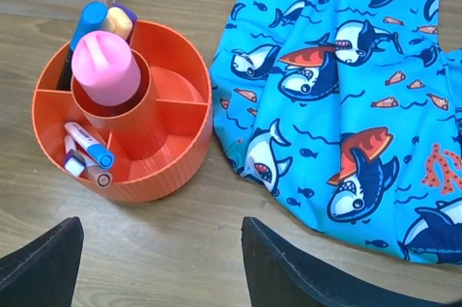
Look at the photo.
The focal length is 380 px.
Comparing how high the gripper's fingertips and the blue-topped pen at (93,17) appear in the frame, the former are lower.
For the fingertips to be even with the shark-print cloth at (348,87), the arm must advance 18.9 centimeters.
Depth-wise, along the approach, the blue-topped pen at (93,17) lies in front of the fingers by 17.6 centimeters.
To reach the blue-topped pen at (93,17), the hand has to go left.
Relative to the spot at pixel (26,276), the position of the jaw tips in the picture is higher.
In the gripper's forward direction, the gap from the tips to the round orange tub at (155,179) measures 10.7 centimeters.
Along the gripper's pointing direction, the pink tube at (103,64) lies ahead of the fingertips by 13.1 centimeters.
